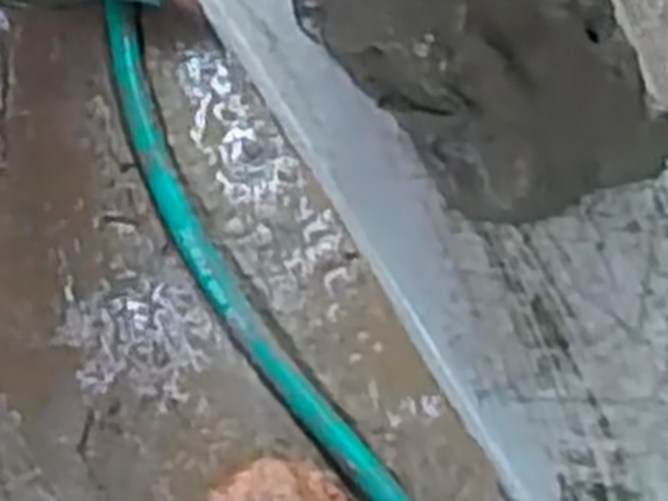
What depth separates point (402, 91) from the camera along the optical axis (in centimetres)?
25.5

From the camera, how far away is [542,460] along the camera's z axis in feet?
0.858

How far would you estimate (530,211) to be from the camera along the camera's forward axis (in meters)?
0.260

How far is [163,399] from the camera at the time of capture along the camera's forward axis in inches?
28.24

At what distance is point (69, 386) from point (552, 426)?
494mm

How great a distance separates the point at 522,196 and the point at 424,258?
23 mm

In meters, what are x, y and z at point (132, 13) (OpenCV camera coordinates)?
(-0.137, -0.161, 0.820)

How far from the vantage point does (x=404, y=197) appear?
263 mm

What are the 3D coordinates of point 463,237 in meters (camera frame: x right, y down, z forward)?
(0.026, -0.003, 0.264)

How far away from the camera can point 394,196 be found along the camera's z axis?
0.861 ft

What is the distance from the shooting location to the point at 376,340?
0.745 meters

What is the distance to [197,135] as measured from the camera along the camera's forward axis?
790 mm

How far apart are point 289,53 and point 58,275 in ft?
1.648

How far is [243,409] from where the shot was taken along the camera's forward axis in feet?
2.363

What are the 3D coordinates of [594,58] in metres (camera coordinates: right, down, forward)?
(0.049, -0.037, 0.246)
